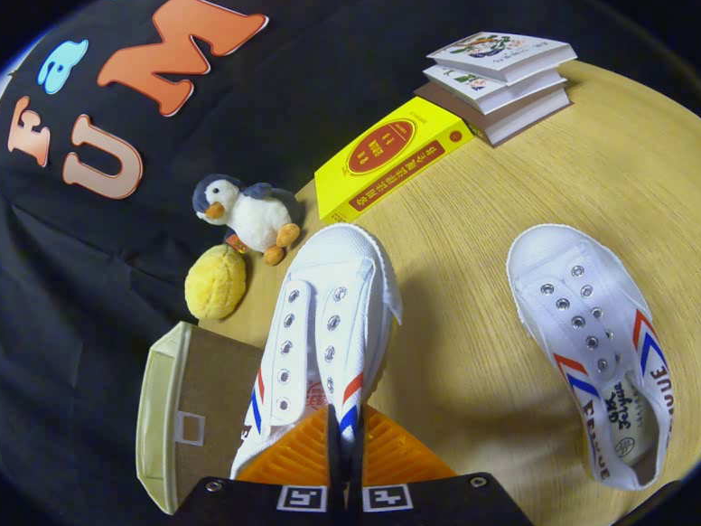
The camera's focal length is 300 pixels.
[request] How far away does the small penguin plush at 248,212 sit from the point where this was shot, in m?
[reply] around 0.501 meters
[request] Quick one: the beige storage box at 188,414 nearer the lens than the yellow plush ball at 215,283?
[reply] yep
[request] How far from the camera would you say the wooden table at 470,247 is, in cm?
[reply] around 27.8 centimeters
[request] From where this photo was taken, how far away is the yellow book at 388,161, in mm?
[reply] around 404 millimeters
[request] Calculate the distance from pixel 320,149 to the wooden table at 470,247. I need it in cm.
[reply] around 52.6 centimeters
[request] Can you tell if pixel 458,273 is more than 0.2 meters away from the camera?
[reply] yep
